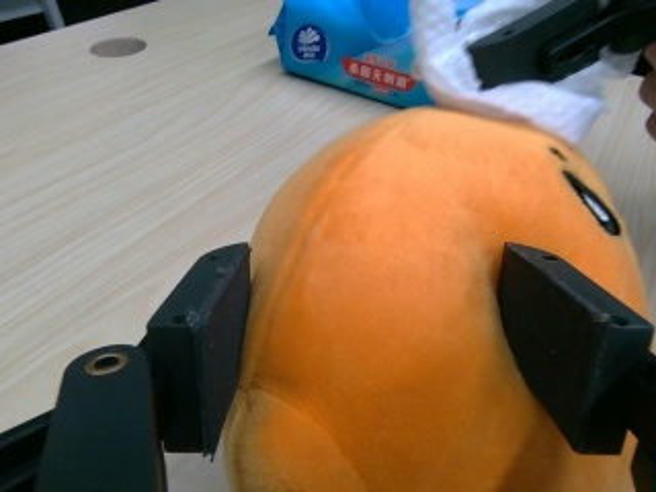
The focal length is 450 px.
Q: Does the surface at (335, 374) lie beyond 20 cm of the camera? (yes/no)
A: No
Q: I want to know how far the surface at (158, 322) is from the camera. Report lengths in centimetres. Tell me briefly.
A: The distance from the camera to the surface at (158, 322) is 6.7 cm.
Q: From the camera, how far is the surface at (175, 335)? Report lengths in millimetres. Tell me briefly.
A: In this image, the depth of the surface at (175, 335) is roughly 67 mm.
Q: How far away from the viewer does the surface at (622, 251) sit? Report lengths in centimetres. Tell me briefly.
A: The camera is separated from the surface at (622, 251) by 10.8 cm.
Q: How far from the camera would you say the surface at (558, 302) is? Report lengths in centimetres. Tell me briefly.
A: The surface at (558, 302) is at a depth of 7.6 cm.
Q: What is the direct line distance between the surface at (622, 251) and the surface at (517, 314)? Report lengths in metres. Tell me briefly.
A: Straight-line distance, the surface at (622, 251) to the surface at (517, 314): 0.041 m.
